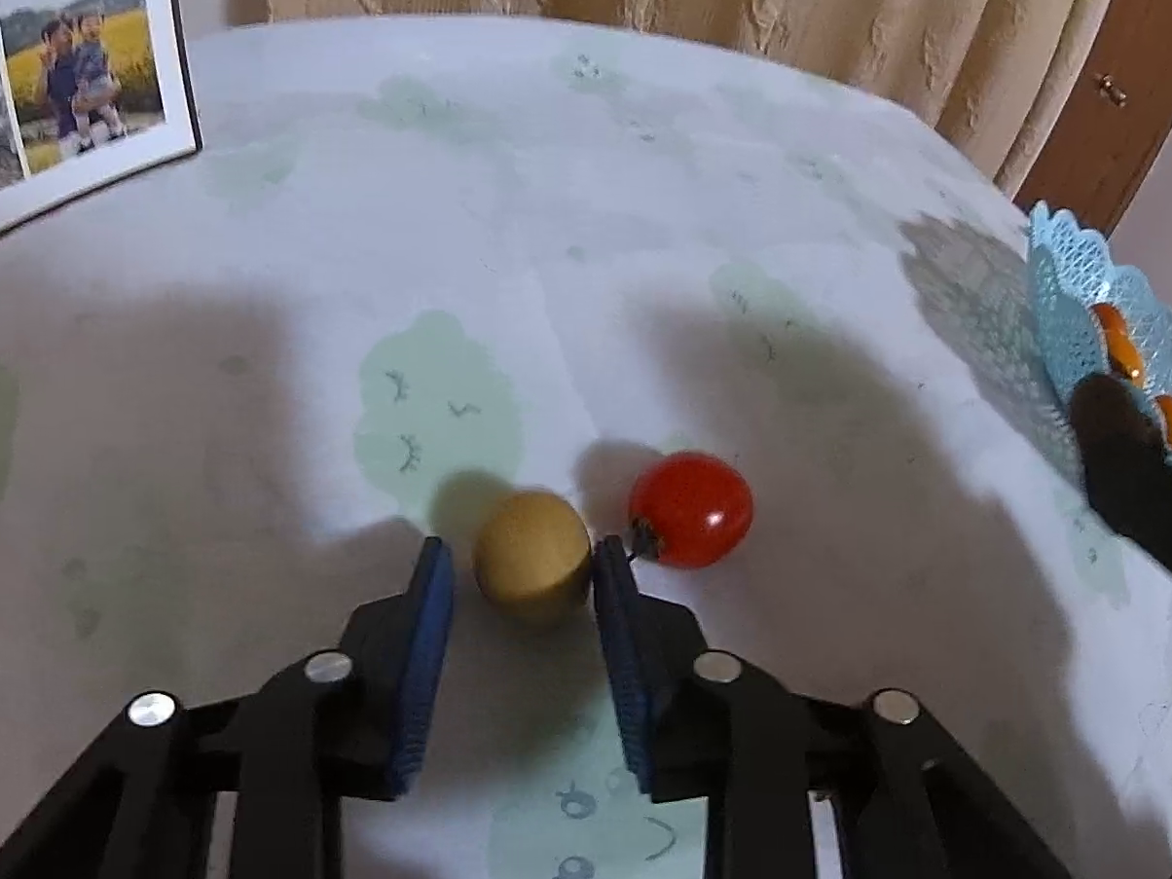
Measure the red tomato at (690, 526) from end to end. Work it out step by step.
Actual size ≈ 2.6 cm
Endpoints: (690, 452), (690, 567)
Size in the image = 567 - 452 = 115 px
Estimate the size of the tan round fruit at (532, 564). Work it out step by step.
Actual size ≈ 2.7 cm
Endpoints: (532, 490), (532, 623)
Size in the image = 623 - 490 = 133 px
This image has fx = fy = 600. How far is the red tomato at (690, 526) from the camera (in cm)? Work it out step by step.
Distance = focal length * actual size / size in the image = 600 * 2.6 / 115 = 13.6 cm
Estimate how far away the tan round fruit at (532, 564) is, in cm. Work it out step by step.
Distance = focal length * actual size / size in the image = 600 * 2.7 / 133 = 12.2 cm
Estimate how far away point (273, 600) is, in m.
0.119
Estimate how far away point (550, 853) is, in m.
0.094
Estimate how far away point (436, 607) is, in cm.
10.3
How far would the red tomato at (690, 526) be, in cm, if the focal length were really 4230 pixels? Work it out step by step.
Distance = focal length * actual size / size in the image = 4230 * 2.6 / 115 = 95.6 cm
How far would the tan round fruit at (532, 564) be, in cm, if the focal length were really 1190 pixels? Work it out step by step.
Distance = focal length * actual size / size in the image = 1190 * 2.7 / 133 = 24.2 cm
